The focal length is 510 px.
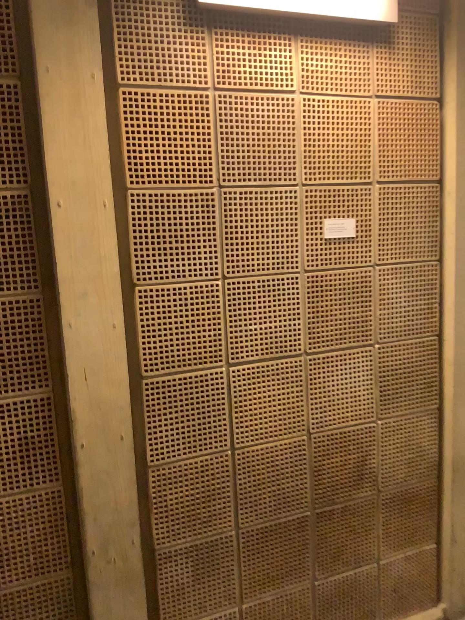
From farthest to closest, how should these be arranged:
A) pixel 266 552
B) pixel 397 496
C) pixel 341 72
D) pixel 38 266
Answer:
pixel 397 496 → pixel 266 552 → pixel 341 72 → pixel 38 266

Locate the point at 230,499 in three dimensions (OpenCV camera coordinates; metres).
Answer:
(-0.01, 0.57, 1.54)

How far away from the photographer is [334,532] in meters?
1.69

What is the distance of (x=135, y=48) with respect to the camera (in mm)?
1298

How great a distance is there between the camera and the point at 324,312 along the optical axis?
158 centimetres

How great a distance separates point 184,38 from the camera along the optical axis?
1.34 m

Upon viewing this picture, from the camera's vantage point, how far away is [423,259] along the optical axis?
1.69 m

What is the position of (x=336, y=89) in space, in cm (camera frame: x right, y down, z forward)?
(30, -64, 151)

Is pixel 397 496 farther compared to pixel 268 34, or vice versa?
pixel 397 496

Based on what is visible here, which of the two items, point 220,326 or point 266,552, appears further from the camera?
point 266,552

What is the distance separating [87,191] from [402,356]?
1.11 metres

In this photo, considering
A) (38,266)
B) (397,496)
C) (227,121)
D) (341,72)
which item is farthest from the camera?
(397,496)

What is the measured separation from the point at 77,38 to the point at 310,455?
1.32m

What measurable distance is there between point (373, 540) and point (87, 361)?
1161mm

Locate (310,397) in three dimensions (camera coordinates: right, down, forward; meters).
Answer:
(0.24, 0.28, 1.60)

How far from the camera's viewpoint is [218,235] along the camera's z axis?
1.43 meters

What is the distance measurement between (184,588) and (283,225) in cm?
111

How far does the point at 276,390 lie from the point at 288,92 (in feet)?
2.83

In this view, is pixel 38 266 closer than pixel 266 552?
Yes

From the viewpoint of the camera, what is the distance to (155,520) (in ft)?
4.82

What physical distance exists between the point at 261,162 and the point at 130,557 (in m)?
1.15

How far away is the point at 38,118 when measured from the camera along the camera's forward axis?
122cm

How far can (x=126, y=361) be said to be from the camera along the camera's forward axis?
4.47ft
